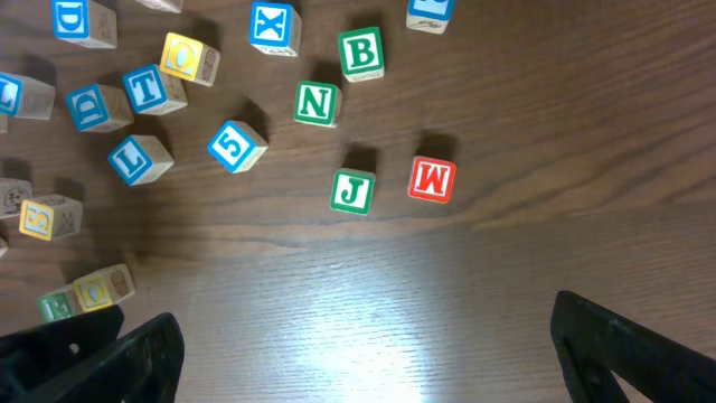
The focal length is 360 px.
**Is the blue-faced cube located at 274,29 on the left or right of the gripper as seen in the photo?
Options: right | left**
left

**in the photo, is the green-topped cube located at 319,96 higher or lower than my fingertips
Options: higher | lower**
higher

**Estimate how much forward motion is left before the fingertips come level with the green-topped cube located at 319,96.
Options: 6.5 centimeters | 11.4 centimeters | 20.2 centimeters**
20.2 centimeters

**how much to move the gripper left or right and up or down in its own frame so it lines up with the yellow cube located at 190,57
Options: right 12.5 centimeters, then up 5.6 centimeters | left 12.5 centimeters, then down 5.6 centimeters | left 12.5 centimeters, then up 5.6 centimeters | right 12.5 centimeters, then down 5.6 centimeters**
left 12.5 centimeters, then up 5.6 centimeters

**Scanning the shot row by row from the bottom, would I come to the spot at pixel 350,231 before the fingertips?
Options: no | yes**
no

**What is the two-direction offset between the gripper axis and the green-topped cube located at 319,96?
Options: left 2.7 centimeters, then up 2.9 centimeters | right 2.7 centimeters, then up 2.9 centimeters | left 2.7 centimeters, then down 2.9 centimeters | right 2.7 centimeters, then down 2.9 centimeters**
left 2.7 centimeters, then up 2.9 centimeters

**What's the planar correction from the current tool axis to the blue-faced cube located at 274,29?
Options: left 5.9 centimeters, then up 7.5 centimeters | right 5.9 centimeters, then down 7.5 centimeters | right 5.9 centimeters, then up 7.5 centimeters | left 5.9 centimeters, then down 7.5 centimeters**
left 5.9 centimeters, then up 7.5 centimeters

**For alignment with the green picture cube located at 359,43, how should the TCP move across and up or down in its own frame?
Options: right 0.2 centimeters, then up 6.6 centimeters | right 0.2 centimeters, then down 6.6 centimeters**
right 0.2 centimeters, then up 6.6 centimeters

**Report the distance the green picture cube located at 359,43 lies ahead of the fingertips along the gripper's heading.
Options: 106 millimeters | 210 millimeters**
210 millimeters

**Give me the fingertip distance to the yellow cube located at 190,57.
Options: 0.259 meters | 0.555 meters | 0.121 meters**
0.259 meters

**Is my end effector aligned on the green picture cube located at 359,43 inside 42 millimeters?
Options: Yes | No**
No

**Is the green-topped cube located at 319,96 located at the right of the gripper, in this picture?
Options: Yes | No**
No

